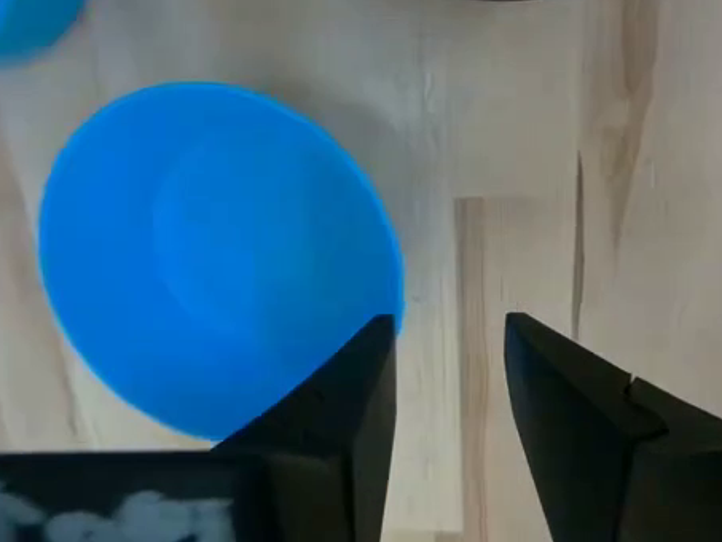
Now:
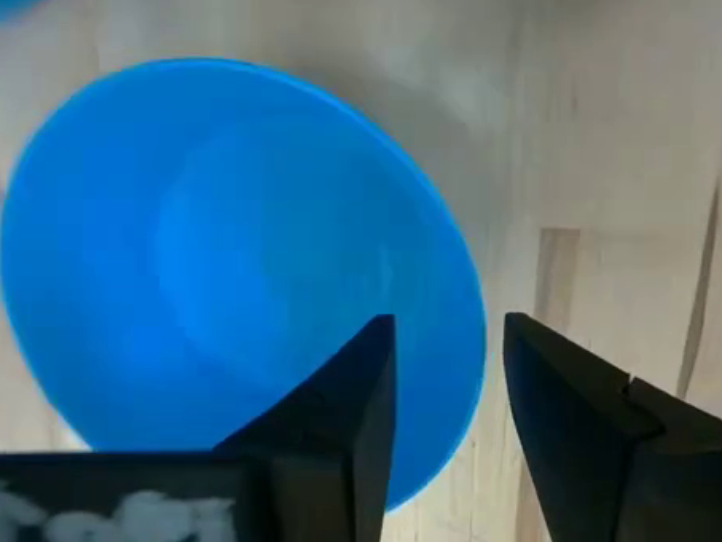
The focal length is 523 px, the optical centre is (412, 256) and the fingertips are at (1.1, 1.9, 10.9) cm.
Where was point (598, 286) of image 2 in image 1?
[503, 238]
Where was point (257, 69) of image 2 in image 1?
[231, 86]
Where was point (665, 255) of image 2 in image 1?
[548, 210]
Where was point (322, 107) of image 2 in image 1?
[281, 113]
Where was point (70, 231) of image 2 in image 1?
[89, 229]
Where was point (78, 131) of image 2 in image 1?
[96, 145]
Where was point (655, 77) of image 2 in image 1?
[525, 79]
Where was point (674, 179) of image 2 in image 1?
[548, 152]
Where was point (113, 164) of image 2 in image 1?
[122, 171]
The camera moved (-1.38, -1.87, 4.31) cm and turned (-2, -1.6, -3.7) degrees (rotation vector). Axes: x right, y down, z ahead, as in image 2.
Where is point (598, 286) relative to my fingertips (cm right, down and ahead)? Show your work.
Same point in image 1: (503, 238)
Lens distortion: small
Without the rotation = (503, 238) rotated by (2, 1.6, 3.7) degrees = (520, 226)
Parallax in x = 520 − 598 = -78 px
Pixels from centre = 520 − 412 = 108 px
Depth = (focal length × move right − pixels from centre × move ahead) ÷ parallax = (523 × (-1.38) − 108 × 4.31) ÷ (-78) = (-721.74 − 465.48) ÷ (-78) = -1187.22 ÷ (-78) = 15.2 cm
Right of the camera = (x − centre x) × depth ÷ focal length = (598 − 412) × 15.2 ÷ 523 = 5.4 cm
Down from the camera = (y − centre y) × depth ÷ focal length = (286 − 256) × 15.2 ÷ 523 = 0.9 cm
Offset = (right, down, depth) − fingertips = (5.4, 0.9, 15.2) − (1.1, 1.9, 10.9) = (4.3, -1.0, 4.3) cm
If I closed now, would that point be between the fingertips? no
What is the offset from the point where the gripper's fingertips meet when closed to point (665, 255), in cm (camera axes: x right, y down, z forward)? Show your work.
Same point in image 1: (548, 210)
Lens distortion: small
Without the rotation = (548, 210) rotated by (2, 1.6, 3.7) degrees = (568, 201)
Parallax in x = 568 − 665 = -97 px
Pixels from centre = 568 − 412 = 156 px
Depth = (focal length × move right − pixels from centre × move ahead) ÷ parallax = (523 × (-1.38) − 156 × 4.31) ÷ (-97) = (-721.74 − 672.36) ÷ (-97) = -1394.1 ÷ (-97) = 14.4 cm
Right of the camera = (x − centre x) × depth ÷ focal length = (665 − 412) × 14.4 ÷ 523 = 7.0 cm
Down from the camera = (y − centre y) × depth ÷ focal length = (255 − 256) × 14.4 ÷ 523 = 0.0 cm
Offset = (right, down, depth) − fingertips = (7.0, 0.0, 14.4) − (1.1, 1.9, 10.9) = (5.9, -1.9, 3.5) cm
If I closed now, would that point be between the fingertips? no
